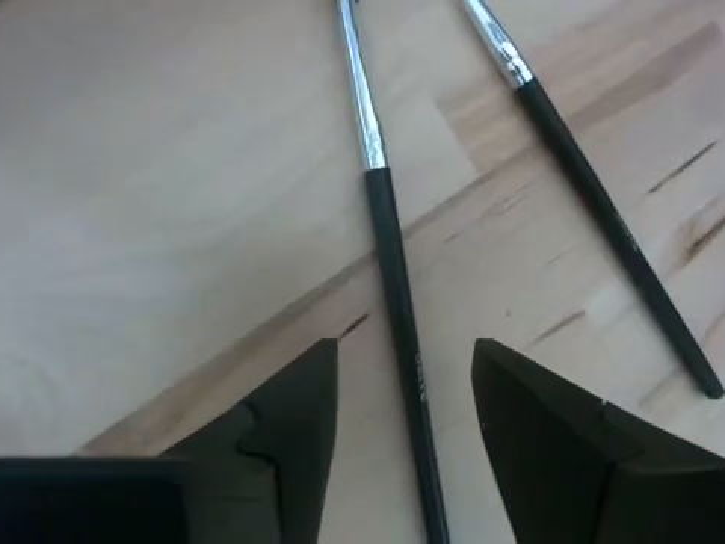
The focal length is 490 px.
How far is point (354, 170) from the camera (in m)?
0.117
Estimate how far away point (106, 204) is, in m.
0.105
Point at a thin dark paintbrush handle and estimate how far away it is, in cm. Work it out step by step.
Pixel: (553, 130)
Edges: (524, 84), (720, 398)
Size in the image = √((720 − 524)² + (398 − 84)²) = 370 px
Real size ≈ 10.6 cm
Depth = focal length × real size / size in the image = 490 × 10.6 / 370 = 14.0 cm
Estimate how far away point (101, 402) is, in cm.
10.4
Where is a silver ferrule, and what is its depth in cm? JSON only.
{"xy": [506, 55], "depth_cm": 12.7}
